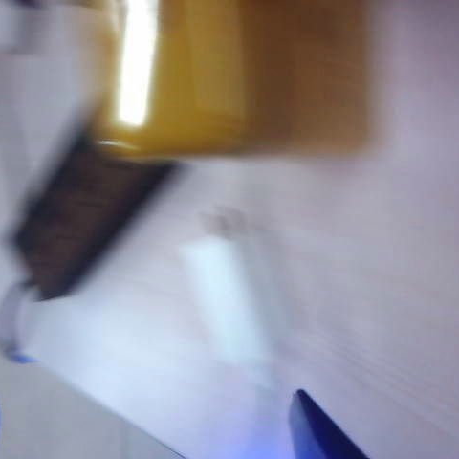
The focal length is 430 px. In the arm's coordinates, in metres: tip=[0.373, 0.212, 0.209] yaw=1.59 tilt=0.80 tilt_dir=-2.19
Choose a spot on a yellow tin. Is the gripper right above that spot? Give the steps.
Yellow tin: at (236, 77)
Where the gripper would land: (383, 277)
Gap right in the image ≈ -0.006 m
Gap up in the image ≈ 0.077 m
Image right, in the arm's axes = (cos(yaw), sin(yaw)) = (cos(1.59), sin(1.59)) = (-0.019, 1.000)
Image up, in the arm's axes = (-sin(yaw), cos(yaw)) = (-1.000, -0.019)
Move = gap right × image right + gap up × image up = -0.006 × (-0.019, 1.000) + 0.077 × (-1.000, -0.019) = (-0.077, -0.007) m
New position = tip + move = (0.373, 0.212) + (-0.077, -0.007) = (0.296, 0.205) m
Length of the move = √((-0.077)² + (-0.007)²) = 0.077 m
Lined up (within 0.02 m)? 0.077 ≥ 0.02, so no
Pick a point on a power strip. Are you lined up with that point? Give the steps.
Power strip: at (84, 225)
Where the gripper would land: (383, 277)
Gap right in the image ≈ -0.198 m
Gap up in the image ≈ 0.014 m
Image right, in the arm's axes = (cos(yaw), sin(yaw)) = (cos(1.59), sin(1.59)) = (-0.019, 1.000)
Image up, in the arm's axes = (-sin(yaw), cos(yaw)) = (-1.000, -0.019)
Move = gap right × image right + gap up × image up = -0.198 × (-0.019, 1.000) + 0.014 × (-1.000, -0.019) = (-0.010, -0.198) m
New position = tip + move = (0.373, 0.212) + (-0.010, -0.198) = (0.363, 0.014) m
Length of the move = √((-0.010)² + (-0.198)²) = 0.198 m
Lined up (within 0.02 m)? 0.198 ≥ 0.02, so no
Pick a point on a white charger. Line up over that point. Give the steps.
White charger: at (222, 301)
Where the gripper would land: (383, 277)
Gap right in the image ≈ -0.098 m
Gap up in the image ≈ -0.031 m
Image right, in the arm's axes = (cos(yaw), sin(yaw)) = (cos(1.59), sin(1.59)) = (-0.019, 1.000)
Image up, in the arm's axes = (-sin(yaw), cos(yaw)) = (-1.000, -0.019)
Move = gap right × image right + gap up × image up = -0.098 × (-0.019, 1.000) + (-0.031) × (-1.000, -0.019) = (0.033, -0.097) m
New position = tip + move = (0.373, 0.212) + (0.033, -0.097) = (0.406, 0.115) m
Length of the move = √(0.033² + (-0.097)²) = 0.102 m
Lined up already (within 0.02 m)? 0.102 ≥ 0.02, so no
